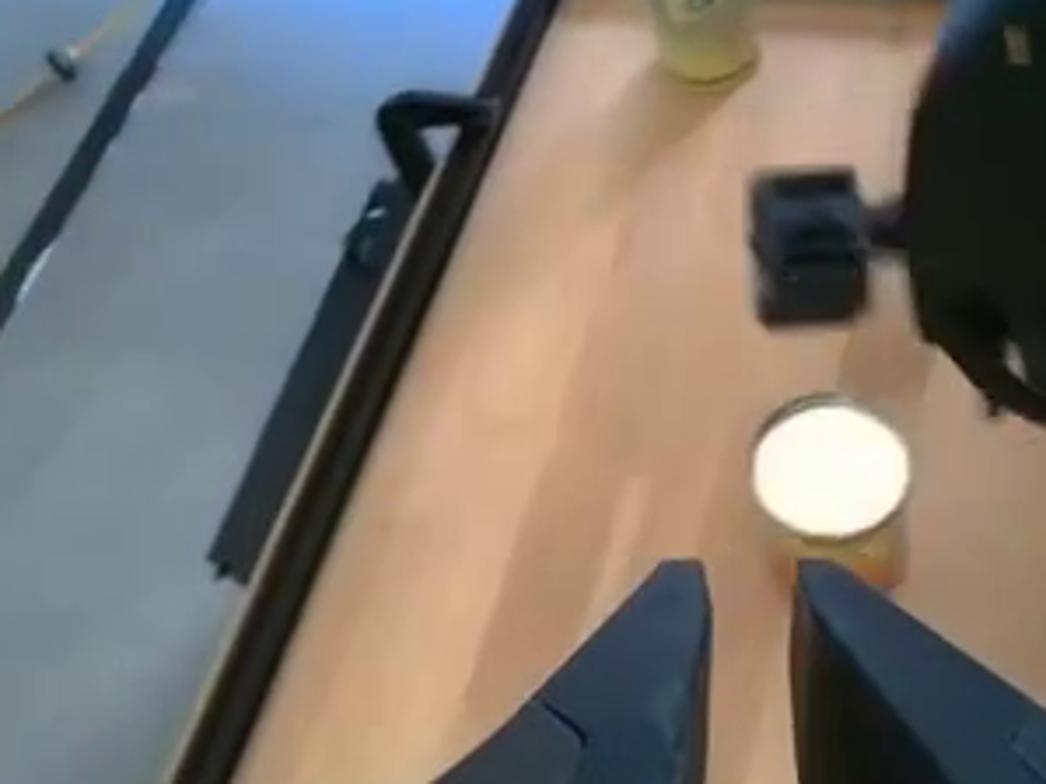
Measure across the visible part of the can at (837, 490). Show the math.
Physical size ≈ 6.2 cm
Edges: (753, 490), (907, 490)
Apparent size = 907 − 753 = 154 px
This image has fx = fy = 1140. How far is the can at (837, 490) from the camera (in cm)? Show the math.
Distance = focal length × physical size ÷ apparent size = 1140 × 6.2 ÷ 154 = 45.9 cm
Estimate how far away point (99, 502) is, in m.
1.640
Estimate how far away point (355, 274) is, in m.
1.122
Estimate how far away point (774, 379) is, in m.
0.608
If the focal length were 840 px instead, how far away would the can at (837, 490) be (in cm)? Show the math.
Distance = focal length × physical size ÷ apparent size = 840 × 6.2 ÷ 154 = 33.8 cm
